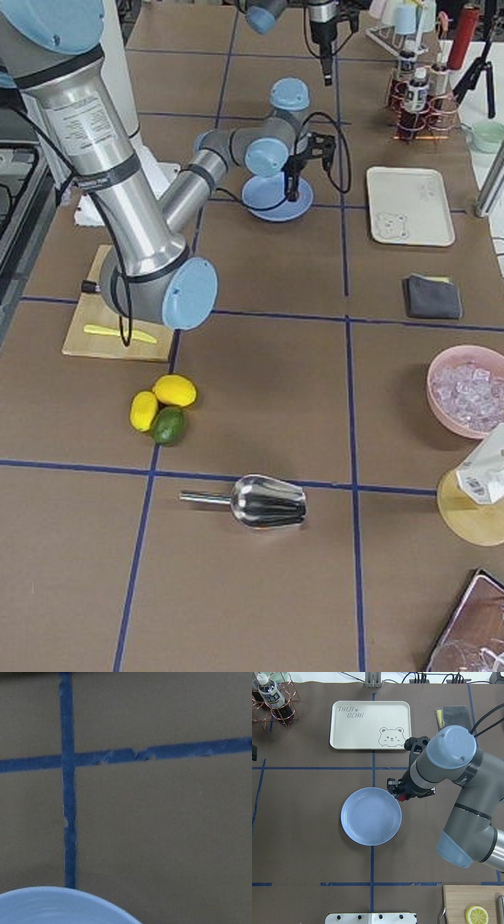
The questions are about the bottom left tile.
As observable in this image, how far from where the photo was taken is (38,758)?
317 mm

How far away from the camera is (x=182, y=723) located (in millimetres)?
288

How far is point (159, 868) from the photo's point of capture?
282 millimetres

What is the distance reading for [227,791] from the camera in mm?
274

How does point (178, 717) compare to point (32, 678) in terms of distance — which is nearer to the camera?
point (178, 717)

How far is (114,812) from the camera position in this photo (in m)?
0.296

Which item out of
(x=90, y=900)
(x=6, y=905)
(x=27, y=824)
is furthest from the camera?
(x=27, y=824)

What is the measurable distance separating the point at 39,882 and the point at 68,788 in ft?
0.231

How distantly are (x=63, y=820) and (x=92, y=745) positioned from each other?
57mm

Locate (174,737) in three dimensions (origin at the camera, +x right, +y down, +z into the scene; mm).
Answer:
(33, -41, 289)

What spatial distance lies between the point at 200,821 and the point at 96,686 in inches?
4.82

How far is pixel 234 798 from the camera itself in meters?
0.273

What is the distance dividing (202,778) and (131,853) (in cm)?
7.0

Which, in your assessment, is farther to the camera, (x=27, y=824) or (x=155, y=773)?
(x=27, y=824)

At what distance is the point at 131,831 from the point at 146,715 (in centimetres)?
8.1

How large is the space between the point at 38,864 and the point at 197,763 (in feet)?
0.438

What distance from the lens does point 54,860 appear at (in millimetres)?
305

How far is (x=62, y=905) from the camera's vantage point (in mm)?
283

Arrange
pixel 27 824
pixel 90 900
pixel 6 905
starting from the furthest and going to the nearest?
pixel 27 824 > pixel 6 905 > pixel 90 900

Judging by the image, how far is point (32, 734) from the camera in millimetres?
321

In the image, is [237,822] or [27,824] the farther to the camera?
[27,824]

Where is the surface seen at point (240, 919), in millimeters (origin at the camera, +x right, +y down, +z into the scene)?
(73, 77, 263)

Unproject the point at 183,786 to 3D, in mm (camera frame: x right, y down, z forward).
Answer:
(39, -8, 283)
